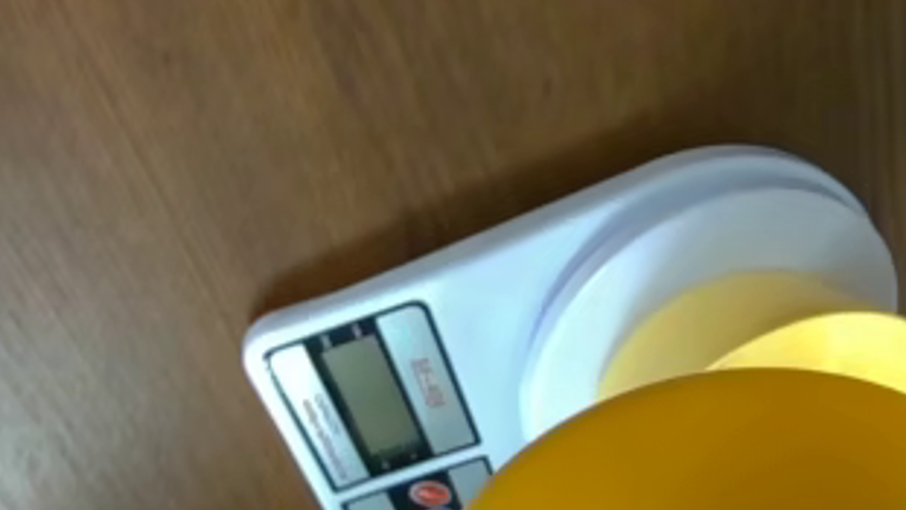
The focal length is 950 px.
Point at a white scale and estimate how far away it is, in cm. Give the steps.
Location: (420, 368)
Edges: (299, 463), (830, 178)
Span in pixels = √((830 − 299)² + (463 − 178)²) = 603 px
Physical span ≈ 20.7 cm
Depth = focal length × physical span / span in pixels = 950 × 20.7 / 603 = 32.6 cm
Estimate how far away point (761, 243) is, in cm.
30.7
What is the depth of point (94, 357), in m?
0.304
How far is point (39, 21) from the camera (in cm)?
25.0
